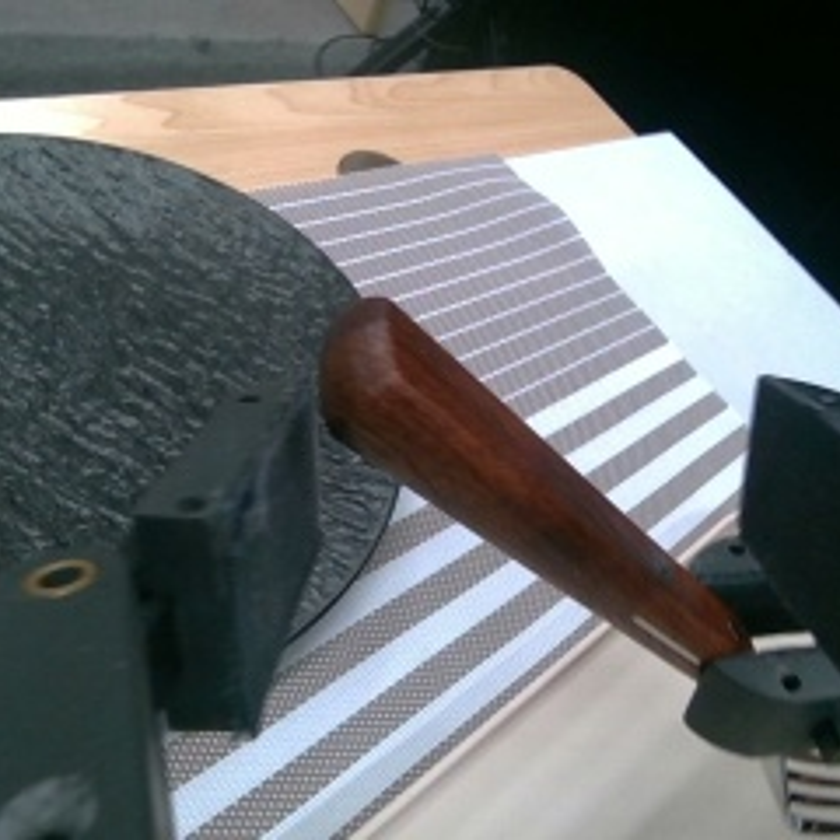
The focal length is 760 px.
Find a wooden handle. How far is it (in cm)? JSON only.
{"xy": [411, 411], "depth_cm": 7.9}
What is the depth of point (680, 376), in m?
0.384
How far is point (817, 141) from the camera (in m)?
1.060
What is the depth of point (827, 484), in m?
0.088
